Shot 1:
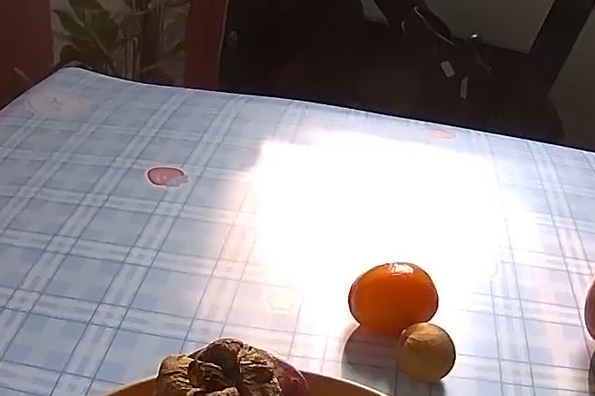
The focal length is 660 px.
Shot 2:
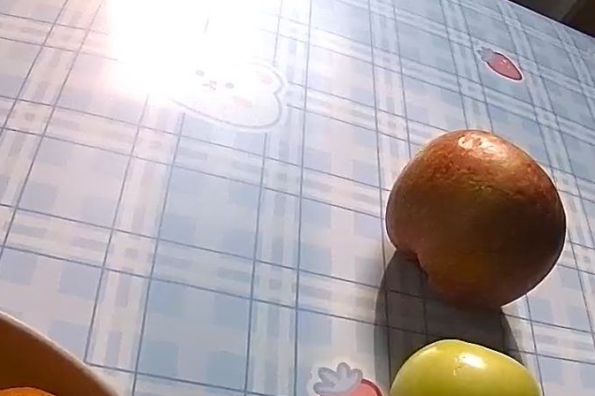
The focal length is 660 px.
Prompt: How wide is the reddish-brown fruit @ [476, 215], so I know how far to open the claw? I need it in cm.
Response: 6.3

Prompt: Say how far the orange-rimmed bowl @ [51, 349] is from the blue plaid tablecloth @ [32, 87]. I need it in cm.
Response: 12.8

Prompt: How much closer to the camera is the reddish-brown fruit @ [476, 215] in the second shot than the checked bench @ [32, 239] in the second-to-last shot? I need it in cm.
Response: 13.5

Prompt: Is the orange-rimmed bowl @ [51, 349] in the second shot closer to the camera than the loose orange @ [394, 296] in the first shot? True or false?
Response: true

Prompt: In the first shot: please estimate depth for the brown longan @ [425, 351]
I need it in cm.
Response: 29.1

